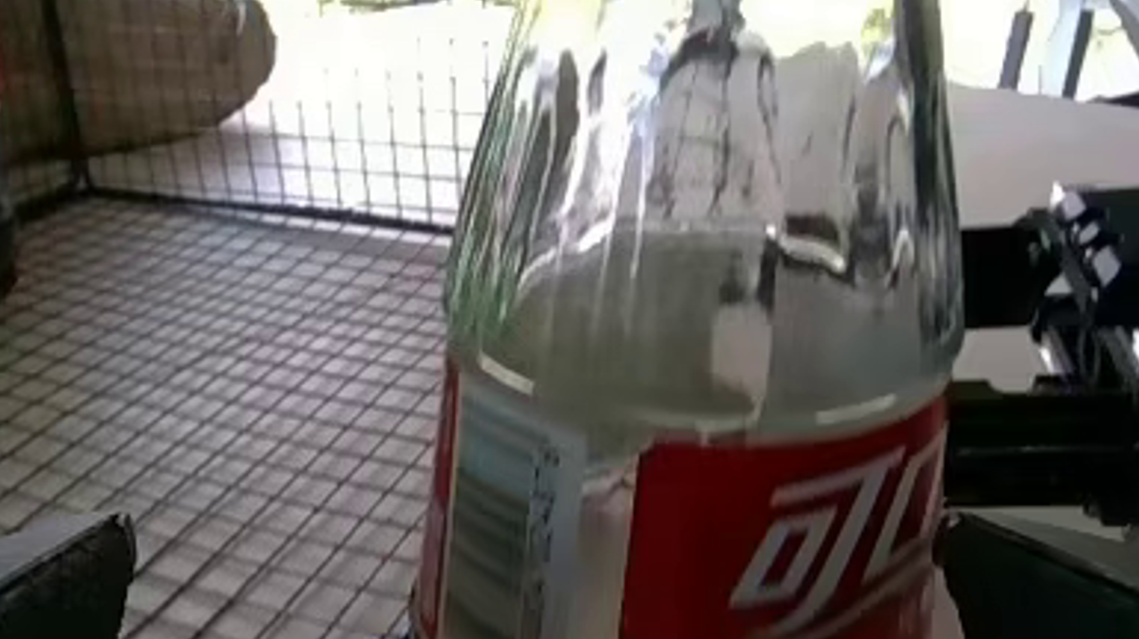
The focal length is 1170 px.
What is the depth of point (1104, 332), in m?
0.208
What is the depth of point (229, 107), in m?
0.581
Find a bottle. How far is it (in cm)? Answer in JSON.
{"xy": [676, 584], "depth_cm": 10.6}
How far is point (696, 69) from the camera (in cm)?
10.1
